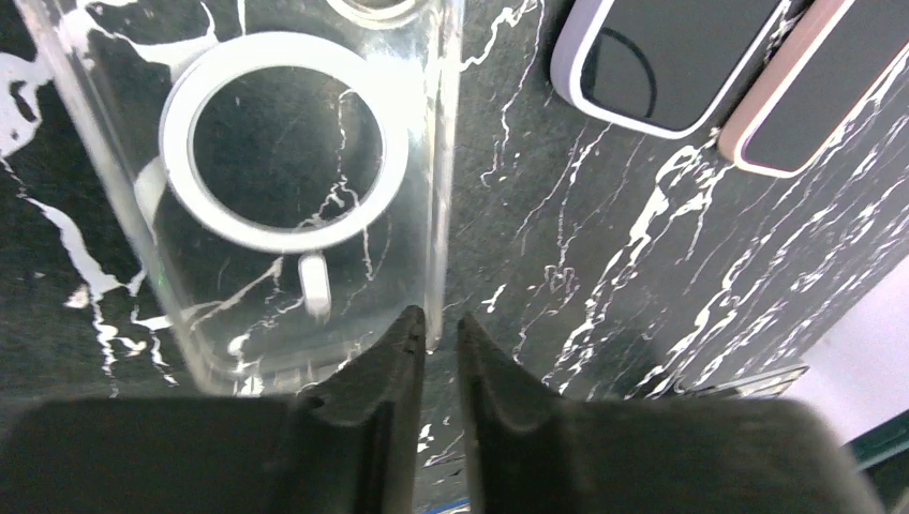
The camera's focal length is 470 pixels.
* **range to the cased phone at 652,56 from gripper tips:** 4 inches.
* **the case at 263,107 distance from lens:** 4 inches.
* **the case at 263,107 L/R:** Left.
